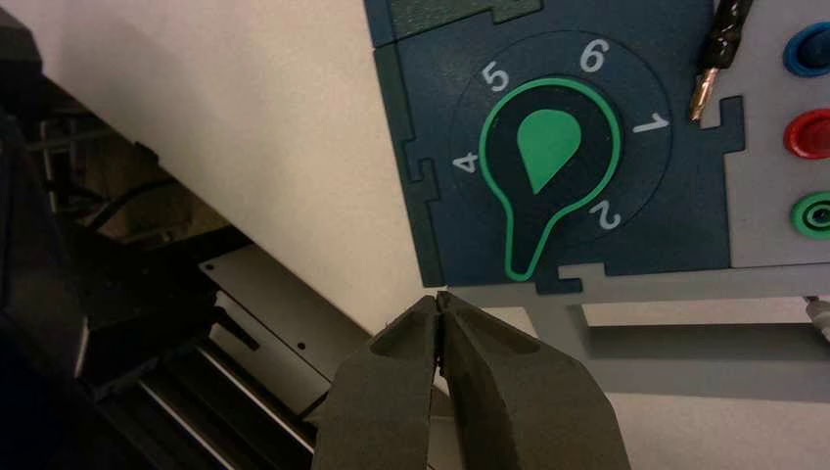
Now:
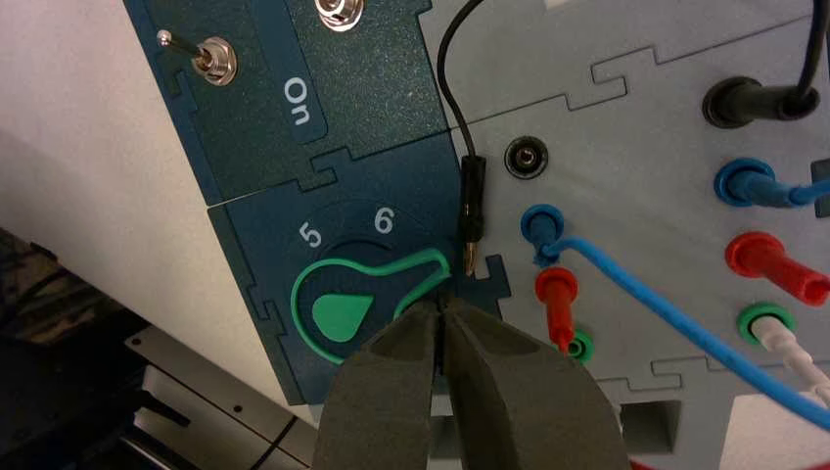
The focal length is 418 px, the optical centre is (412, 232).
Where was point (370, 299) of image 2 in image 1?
[579, 129]
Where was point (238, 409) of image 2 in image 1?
[302, 347]
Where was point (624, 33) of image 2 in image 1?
out of view
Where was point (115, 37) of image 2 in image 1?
out of view
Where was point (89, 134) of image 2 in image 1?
[212, 26]
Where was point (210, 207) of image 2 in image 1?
[377, 48]
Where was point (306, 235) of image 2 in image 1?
[490, 77]
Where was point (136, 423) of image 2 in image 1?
[211, 337]
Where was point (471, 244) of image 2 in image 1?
[707, 80]
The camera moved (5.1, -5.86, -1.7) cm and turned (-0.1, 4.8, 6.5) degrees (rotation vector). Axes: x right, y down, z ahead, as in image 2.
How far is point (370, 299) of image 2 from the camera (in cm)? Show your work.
In image 1: (579, 129)
Lens distortion: small
With the camera's turn undone = (579, 129) rotated by (0.1, -4.8, -6.5) degrees = (528, 115)
Parallax in y = 115 - 299 = -184 px
Pixels from centre = 115 - 232 = -117 px
Depth = (focal length · move down - pixels from centre · move ahead) / parallax = (418 · (-5.86) - (-117) · (-1.7)) / (-184) = (-2449.48 - 198.9) / (-184) = -2648.38 / (-184) = 14.4 cm
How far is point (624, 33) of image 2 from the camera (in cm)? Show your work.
In image 1: out of view, so can't triangulate
Estimated depth ≈ 11.8 cm
